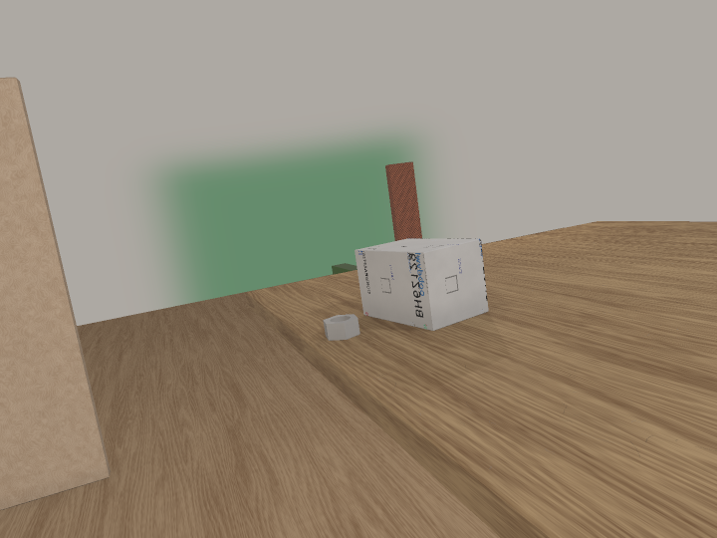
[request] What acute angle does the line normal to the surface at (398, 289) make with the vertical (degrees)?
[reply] 90
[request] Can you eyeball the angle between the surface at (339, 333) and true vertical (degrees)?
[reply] 0
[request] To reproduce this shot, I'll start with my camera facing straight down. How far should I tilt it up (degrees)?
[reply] 81
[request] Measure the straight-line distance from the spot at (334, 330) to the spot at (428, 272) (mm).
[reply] 129
